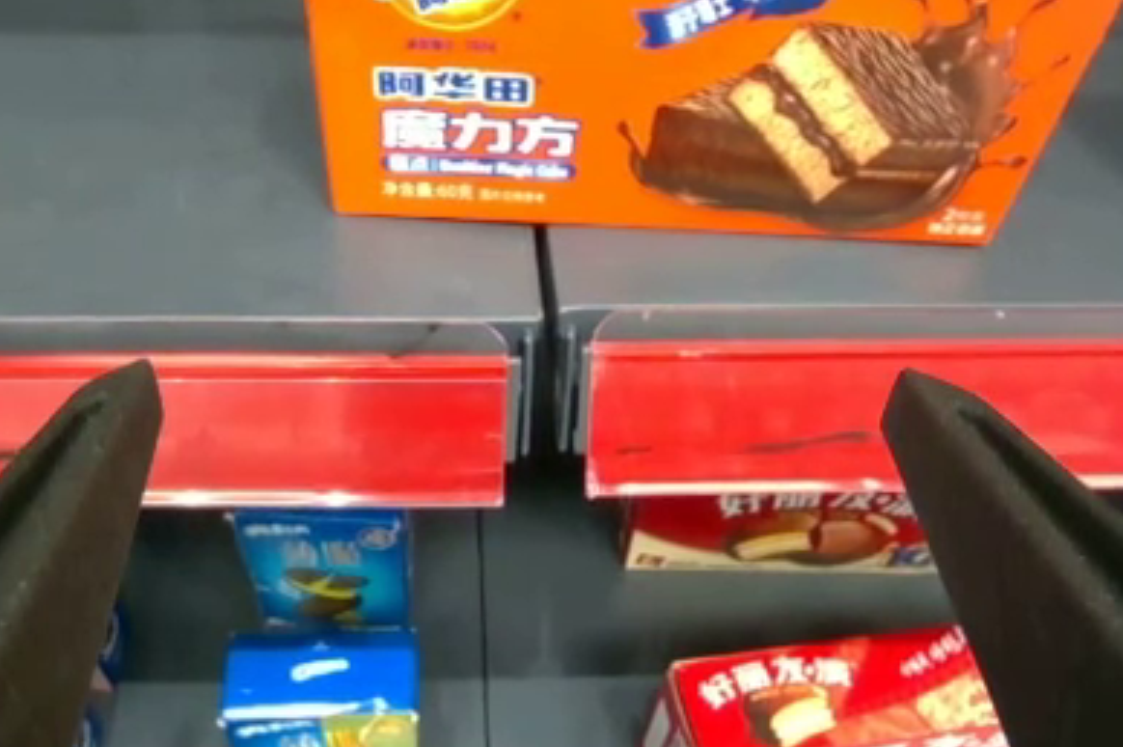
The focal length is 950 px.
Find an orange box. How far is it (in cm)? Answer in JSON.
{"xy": [765, 68], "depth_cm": 21.2}
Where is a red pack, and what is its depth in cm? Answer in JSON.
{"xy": [817, 728], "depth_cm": 46.6}
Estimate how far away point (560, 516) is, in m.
0.645
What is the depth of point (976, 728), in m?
0.471
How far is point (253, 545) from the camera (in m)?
0.496
